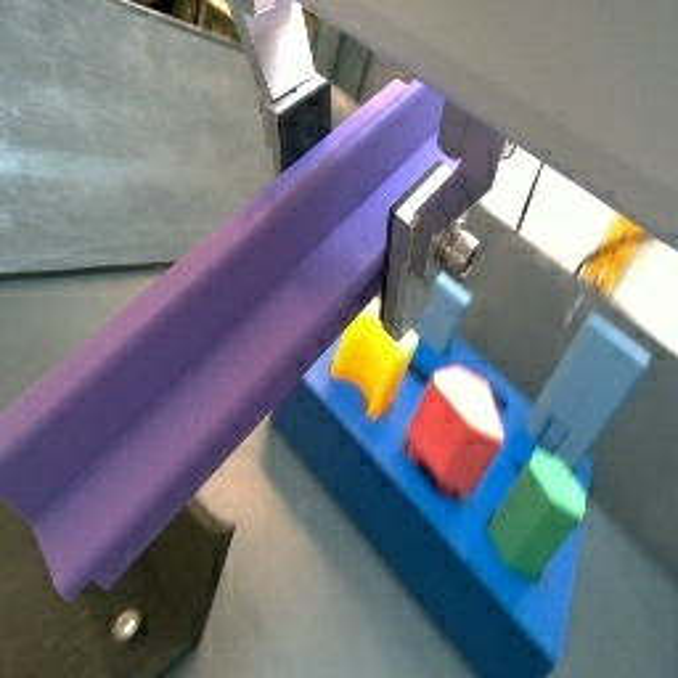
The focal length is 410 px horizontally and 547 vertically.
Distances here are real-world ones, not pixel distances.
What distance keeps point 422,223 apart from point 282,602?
212 mm

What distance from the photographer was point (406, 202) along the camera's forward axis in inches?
4.17

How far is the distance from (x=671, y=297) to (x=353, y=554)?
459 mm

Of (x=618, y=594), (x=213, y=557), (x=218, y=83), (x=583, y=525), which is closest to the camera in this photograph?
(x=213, y=557)

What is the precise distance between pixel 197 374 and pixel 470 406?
218mm

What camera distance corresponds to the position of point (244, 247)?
10.7 centimetres

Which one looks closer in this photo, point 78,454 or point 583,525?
point 78,454

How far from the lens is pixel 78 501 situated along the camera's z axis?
9.3 centimetres

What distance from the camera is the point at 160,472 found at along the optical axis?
0.313 ft

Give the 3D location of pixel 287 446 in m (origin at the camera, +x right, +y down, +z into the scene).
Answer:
(-0.036, 0.066, 0.338)

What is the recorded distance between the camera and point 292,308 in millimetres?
114

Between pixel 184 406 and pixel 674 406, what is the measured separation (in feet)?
1.658

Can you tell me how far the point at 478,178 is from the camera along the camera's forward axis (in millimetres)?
102

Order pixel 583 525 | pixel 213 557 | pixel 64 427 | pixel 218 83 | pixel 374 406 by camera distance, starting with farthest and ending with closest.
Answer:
pixel 218 83 > pixel 583 525 > pixel 374 406 > pixel 213 557 > pixel 64 427

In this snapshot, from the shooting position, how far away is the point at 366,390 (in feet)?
1.095

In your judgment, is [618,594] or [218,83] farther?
[218,83]

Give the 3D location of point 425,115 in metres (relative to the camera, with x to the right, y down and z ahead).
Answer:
(0.032, -0.057, 0.139)

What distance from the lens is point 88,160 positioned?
381 mm

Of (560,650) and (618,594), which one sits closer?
(560,650)

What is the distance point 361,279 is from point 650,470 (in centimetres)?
47.0

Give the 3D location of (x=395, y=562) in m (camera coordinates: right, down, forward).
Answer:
(0.046, 0.120, 0.294)

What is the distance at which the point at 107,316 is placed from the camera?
35.0cm

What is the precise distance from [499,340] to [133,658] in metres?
0.464
